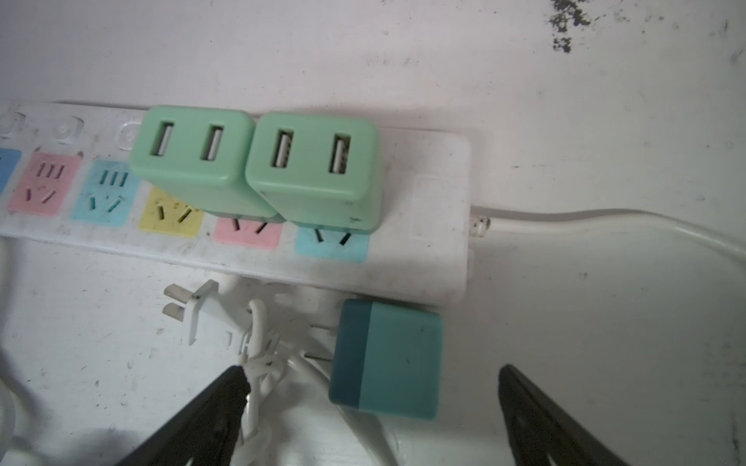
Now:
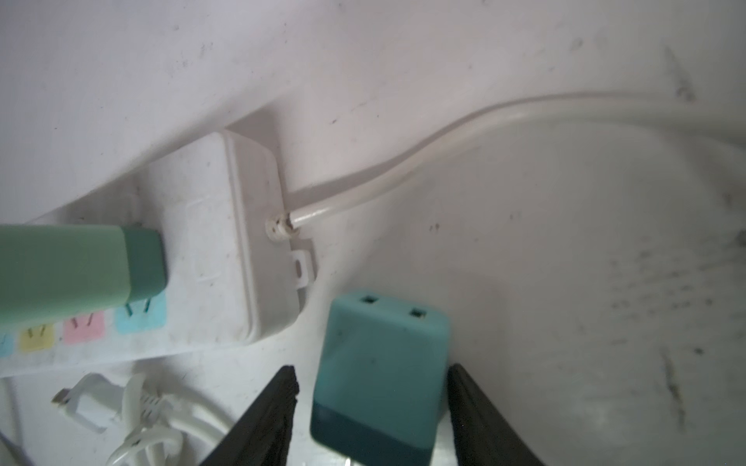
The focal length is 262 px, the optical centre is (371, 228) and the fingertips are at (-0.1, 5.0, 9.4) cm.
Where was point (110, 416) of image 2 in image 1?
[231, 329]
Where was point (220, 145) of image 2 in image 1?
[467, 146]
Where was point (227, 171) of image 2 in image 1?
[469, 167]
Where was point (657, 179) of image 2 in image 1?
out of view
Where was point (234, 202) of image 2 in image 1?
[468, 191]
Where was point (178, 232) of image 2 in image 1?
[401, 192]
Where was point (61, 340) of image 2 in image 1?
[208, 235]
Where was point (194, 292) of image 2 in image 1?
[406, 246]
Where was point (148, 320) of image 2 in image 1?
[343, 252]
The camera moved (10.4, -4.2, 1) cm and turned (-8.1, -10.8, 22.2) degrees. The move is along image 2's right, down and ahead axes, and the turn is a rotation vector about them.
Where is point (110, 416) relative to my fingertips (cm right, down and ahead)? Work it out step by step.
Same point in image 1: (231, 329)
Lens distortion: small
With the camera's turn undone = (231, 329) rotated by (8.1, 10.8, -22.2) degrees = (329, 315)
Parallax in x = 329 - 110 = 219 px
Pixels from centre = 329 - 371 = -42 px
Depth = (focal length × move right - pixels from centre × move ahead) / parallax = (262 × 10.4 - (-42) × 1) / 219 = (2724.8 - (-42)) / 219 = 2766.8 / 219 = 12.6 cm
Right of the camera ≈ -12.6 cm
Down from the camera ≈ 8.5 cm
Offset = (right, down, depth) - fingertips = (-12.6, 8.5, 12.6) - (-0.1, 5.0, 9.4) = (-12.5, 3.5, 3.2) cm
Between the fingers? no
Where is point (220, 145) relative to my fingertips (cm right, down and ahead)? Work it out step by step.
Same point in image 1: (467, 146)
Lens distortion: small
With the camera's turn undone = (467, 146) rotated by (8.1, 10.8, -22.2) degrees = (482, 49)
Parallax in x = 482 - 220 = 262 px
Pixels from centre = 482 - 371 = 111 px
Depth = (focal length × move right - pixels from centre × move ahead) / parallax = (262 × 10.4 - 111 × 1) / 262 = (2724.8 - 111) / 262 = 2613.8 / 262 = 10.0 cm
Right of the camera ≈ -5.8 cm
Down from the camera ≈ -3.0 cm
Offset = (right, down, depth) - fingertips = (-5.8, -3.0, 10.0) - (-0.1, 5.0, 9.4) = (-5.7, -8.0, 0.6) cm
Between the fingers? no
